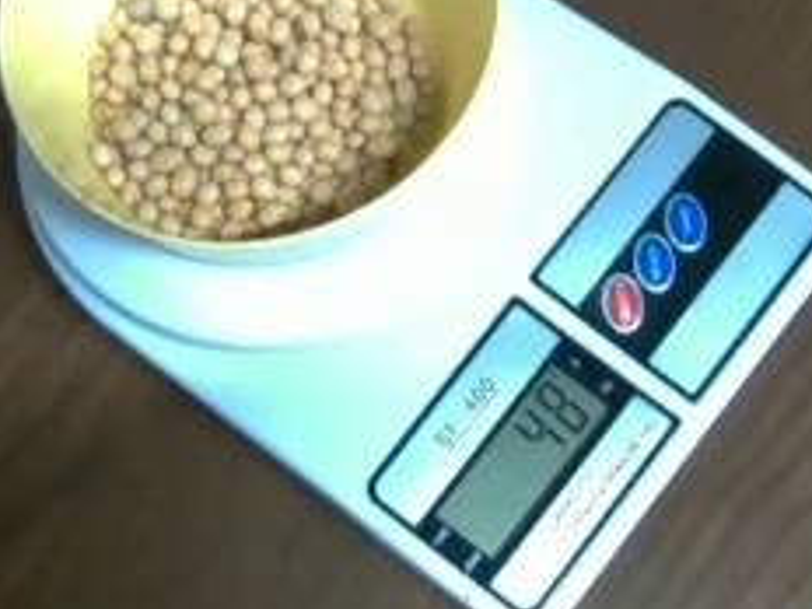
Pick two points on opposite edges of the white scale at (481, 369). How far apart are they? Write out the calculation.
Physical size ≈ 14.9 cm
Edges: (253, 437), (572, 15)
Size in the image = √((572 − 253)² + (437 − 15)²) = 529 px
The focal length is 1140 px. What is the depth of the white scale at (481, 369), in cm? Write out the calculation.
Distance = focal length × physical size / size in the image = 1140 × 14.9 / 529 = 32.1 cm
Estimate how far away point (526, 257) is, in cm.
30.7
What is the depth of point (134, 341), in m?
0.311
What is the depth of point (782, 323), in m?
0.304
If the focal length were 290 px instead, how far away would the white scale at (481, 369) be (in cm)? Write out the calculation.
Distance = focal length × physical size / size in the image = 290 × 14.9 / 529 = 8.2 cm
